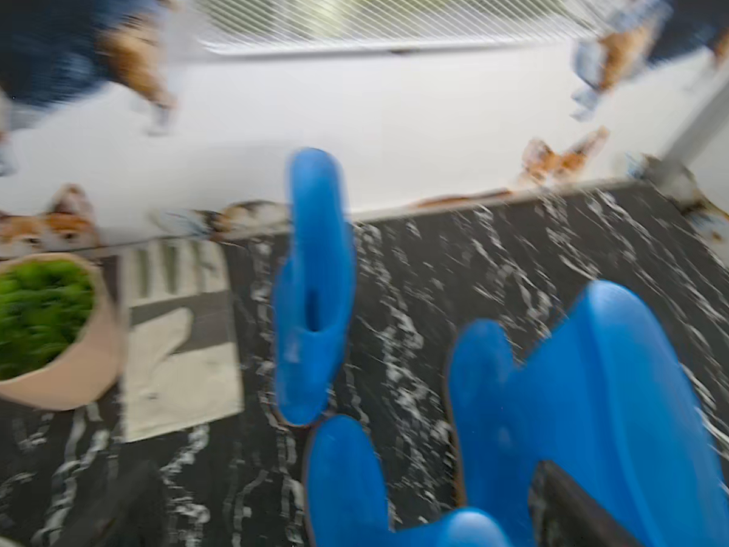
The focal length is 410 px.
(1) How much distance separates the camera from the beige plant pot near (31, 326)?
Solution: About 38.7 cm.
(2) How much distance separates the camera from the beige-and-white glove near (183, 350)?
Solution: About 50.8 cm.
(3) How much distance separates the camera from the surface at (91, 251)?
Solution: About 56.5 cm.
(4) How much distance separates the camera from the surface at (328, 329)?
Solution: About 26.5 cm.
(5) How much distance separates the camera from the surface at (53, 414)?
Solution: About 45.2 cm.
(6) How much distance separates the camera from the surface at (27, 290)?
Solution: About 39.8 cm.
